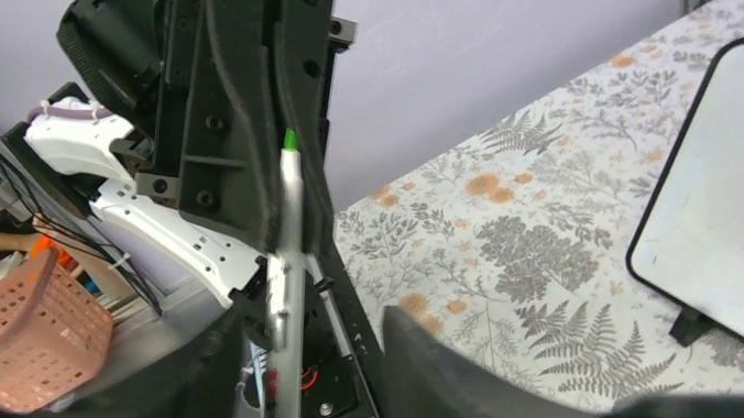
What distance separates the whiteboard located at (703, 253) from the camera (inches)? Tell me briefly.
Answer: Roughly 15.2 in from the viewpoint.
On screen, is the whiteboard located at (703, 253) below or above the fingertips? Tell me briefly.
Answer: The whiteboard located at (703, 253) appears above the fingertips in the 2D image.
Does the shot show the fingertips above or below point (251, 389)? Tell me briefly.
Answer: The fingertips appear above point (251, 389) in the shot.
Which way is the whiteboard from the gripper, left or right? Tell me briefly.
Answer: Right, I think.
